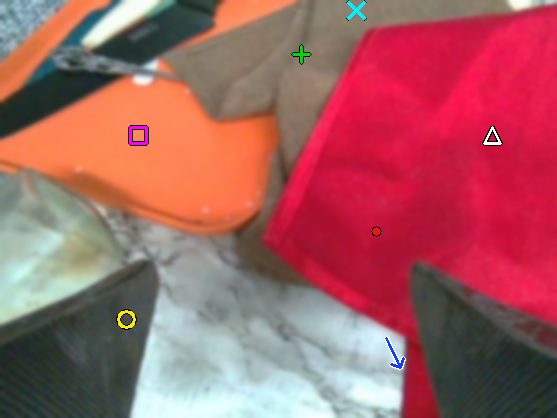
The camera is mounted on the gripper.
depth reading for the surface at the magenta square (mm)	289
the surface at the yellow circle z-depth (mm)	122
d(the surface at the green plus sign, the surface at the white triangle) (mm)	130
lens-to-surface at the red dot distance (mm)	227
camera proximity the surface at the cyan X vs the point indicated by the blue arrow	point indicated by the blue arrow
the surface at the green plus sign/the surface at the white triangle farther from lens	surface at the green plus sign
